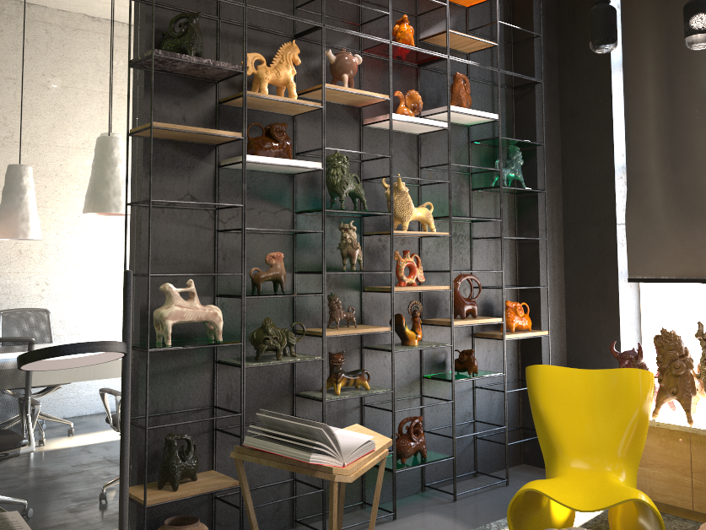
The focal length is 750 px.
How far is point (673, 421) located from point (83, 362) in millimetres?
3774

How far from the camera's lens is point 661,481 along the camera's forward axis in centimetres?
437

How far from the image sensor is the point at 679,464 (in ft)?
14.1

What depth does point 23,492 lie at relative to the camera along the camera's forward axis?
3345 mm

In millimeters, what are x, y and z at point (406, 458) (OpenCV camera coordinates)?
(309, 1122, 4452)

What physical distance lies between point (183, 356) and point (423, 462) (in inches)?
63.5

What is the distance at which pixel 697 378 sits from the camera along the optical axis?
4240 mm

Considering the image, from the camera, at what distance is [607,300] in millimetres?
5278

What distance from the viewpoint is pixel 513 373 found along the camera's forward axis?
543 cm

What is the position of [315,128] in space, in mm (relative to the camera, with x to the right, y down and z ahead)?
(-216, -793, 4297)

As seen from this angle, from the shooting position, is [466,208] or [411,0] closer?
[411,0]

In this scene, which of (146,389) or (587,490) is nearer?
(146,389)

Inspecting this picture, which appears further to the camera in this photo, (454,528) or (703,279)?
(703,279)

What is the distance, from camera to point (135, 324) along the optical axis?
365 cm

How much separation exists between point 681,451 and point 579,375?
0.82 metres

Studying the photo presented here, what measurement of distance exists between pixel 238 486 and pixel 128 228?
1348mm

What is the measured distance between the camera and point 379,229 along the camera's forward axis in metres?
4.61

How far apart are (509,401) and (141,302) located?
2.88 m

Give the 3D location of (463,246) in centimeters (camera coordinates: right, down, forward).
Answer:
(76, -13, 511)

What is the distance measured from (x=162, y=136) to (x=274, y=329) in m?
1.12

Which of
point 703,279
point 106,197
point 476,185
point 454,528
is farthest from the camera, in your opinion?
point 476,185

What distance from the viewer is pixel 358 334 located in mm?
4143

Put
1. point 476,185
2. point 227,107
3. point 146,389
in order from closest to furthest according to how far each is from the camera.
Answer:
point 146,389, point 227,107, point 476,185
